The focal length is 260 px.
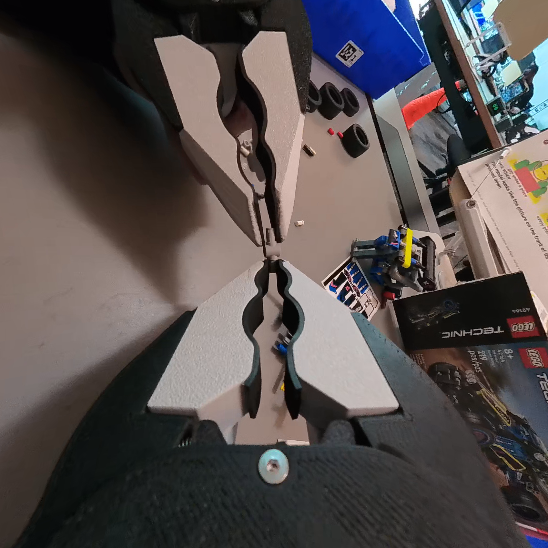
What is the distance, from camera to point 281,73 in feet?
0.439

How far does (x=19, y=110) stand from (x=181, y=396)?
207 millimetres

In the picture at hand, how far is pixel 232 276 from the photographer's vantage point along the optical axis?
0.717 feet

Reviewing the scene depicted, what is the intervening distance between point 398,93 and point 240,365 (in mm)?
2851

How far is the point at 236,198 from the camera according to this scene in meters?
0.129

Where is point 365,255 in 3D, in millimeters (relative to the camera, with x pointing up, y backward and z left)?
(21, -325, -114)

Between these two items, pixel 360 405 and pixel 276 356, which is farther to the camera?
pixel 276 356

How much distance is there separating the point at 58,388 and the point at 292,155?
0.171 metres

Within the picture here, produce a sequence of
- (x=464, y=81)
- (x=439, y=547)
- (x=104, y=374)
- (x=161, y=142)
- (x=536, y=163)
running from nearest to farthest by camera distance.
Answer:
(x=439, y=547)
(x=104, y=374)
(x=161, y=142)
(x=536, y=163)
(x=464, y=81)

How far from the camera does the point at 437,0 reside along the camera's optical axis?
157.6cm

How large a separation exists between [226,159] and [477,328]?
0.316 metres

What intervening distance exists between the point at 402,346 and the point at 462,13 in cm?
475.0

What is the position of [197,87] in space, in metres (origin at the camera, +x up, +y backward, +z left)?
(0.086, -0.124, 0.036)

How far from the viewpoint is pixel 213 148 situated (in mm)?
125

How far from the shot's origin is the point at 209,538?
0.129 feet

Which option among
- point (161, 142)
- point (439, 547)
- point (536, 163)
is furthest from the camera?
point (536, 163)

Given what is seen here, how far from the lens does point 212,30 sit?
13.7 centimetres

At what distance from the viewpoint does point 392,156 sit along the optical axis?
532 mm

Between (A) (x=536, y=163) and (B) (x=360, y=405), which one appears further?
(A) (x=536, y=163)

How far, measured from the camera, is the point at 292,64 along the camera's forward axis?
135 millimetres

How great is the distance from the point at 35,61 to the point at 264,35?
0.157m

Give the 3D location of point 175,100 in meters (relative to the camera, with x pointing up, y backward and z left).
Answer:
(0.079, -0.122, 0.045)
